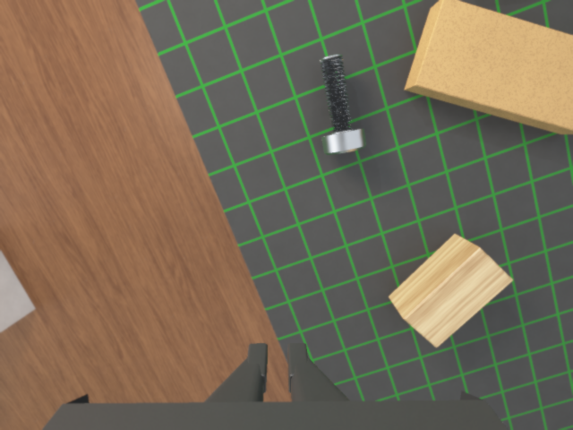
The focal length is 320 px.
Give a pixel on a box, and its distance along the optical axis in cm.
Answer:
(495, 65), 27.1 cm

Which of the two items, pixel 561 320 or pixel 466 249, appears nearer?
pixel 466 249

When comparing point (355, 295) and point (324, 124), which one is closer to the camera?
point (324, 124)

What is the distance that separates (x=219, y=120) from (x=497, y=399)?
0.439 m

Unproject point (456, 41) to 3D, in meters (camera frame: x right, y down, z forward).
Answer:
(0.140, -0.143, 0.267)

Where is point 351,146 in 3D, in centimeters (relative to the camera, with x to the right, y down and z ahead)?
(5.5, -5.8, 27.4)

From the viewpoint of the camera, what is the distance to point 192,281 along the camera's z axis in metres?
1.242

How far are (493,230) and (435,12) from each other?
0.702 feet

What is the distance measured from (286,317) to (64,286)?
1.245m

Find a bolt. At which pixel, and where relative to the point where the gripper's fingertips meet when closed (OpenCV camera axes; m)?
[337, 109], offset (0.048, -0.151, 0.138)

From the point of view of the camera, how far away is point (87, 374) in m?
1.331

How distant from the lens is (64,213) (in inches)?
46.42

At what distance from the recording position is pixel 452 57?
0.884 ft

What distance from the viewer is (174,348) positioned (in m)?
1.307

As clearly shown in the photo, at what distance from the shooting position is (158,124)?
3.646 feet

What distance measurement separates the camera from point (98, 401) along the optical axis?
4.465ft

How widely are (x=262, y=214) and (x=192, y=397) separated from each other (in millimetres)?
1337

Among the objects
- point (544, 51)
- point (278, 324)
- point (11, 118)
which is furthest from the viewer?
point (11, 118)

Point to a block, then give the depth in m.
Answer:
[448,289], 0.295 m

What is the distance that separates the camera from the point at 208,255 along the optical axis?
3.997 ft
